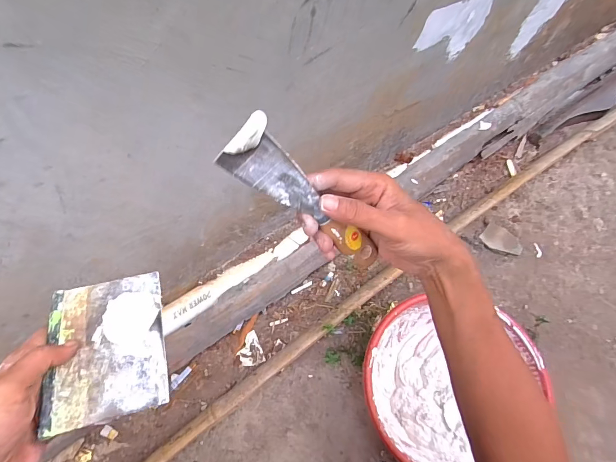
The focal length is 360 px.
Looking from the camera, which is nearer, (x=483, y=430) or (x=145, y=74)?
(x=145, y=74)

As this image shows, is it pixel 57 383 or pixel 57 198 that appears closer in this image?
pixel 57 383

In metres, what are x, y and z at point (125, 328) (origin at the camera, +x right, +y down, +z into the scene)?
(-0.153, 0.081, 0.293)

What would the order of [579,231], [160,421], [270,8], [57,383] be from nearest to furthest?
[57,383]
[270,8]
[160,421]
[579,231]

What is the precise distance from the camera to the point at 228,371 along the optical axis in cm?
60.3

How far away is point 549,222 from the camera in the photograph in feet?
2.365

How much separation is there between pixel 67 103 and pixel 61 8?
70 mm

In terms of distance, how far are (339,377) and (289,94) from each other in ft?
1.482

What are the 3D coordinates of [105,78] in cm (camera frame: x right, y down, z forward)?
(-15.2, -11.5, 26.3)

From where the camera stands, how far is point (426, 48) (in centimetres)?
48.3

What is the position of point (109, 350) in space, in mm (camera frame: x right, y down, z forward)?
(-161, 96, 283)

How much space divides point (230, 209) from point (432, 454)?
46.4 centimetres

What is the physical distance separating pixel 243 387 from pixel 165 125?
39.9cm

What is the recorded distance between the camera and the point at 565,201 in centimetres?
73.5

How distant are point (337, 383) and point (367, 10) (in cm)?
53.2

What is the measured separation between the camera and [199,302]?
0.596 metres

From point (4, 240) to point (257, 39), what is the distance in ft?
0.972

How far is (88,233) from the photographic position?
0.376m

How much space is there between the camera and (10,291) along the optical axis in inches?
14.57

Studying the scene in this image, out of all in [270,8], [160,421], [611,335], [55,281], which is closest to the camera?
[270,8]

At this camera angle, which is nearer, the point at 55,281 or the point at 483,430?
the point at 483,430

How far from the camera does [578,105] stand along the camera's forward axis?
0.802 meters

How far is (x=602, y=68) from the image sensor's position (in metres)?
0.822
